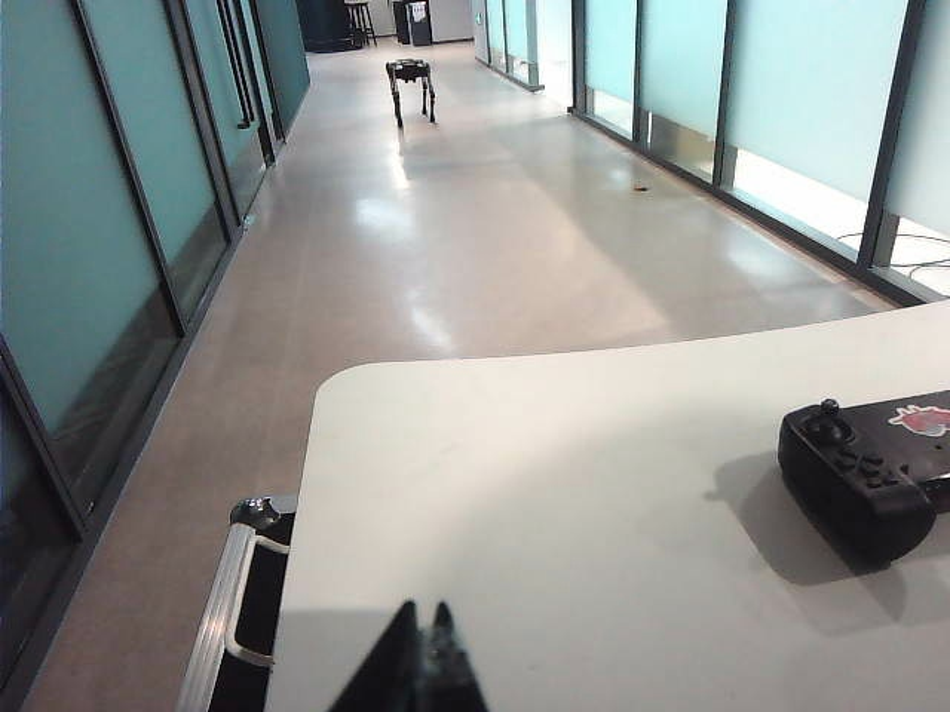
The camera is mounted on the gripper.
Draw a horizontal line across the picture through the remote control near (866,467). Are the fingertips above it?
No.
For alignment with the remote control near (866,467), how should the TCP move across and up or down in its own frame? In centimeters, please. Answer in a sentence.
It's 22.6 centimeters to the right and 16.7 centimeters down in the gripper's frame.
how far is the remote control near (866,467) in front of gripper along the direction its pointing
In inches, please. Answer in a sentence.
Along where the gripper points, the separation between its tips and the remote control near (866,467) is 9.9 inches.
